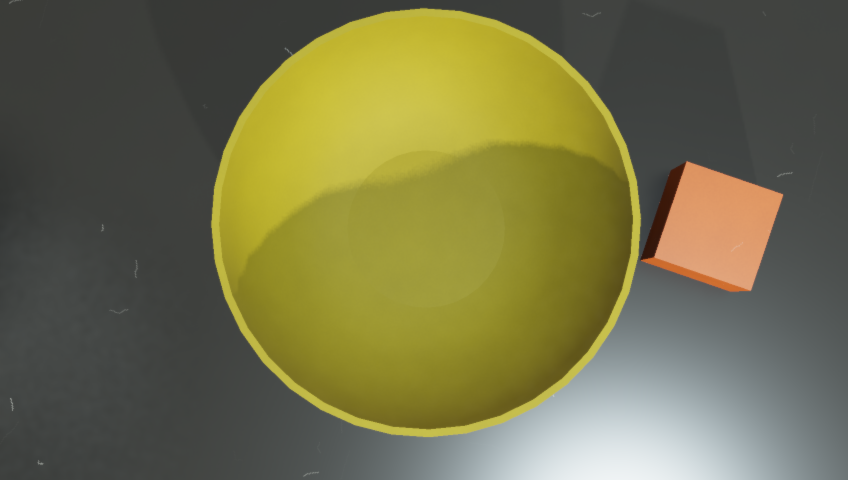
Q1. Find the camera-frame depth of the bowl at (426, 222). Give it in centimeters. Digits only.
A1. 65.8

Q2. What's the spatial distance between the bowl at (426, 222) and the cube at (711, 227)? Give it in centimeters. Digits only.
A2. 12.2

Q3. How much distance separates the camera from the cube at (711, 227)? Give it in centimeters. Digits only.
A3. 62.0

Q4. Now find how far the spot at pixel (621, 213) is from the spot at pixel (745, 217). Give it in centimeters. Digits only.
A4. 5.2

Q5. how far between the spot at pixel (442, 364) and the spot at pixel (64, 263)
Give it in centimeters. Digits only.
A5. 17.0

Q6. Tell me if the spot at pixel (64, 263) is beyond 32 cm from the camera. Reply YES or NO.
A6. YES

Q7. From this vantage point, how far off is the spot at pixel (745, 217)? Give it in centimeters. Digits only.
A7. 62.0

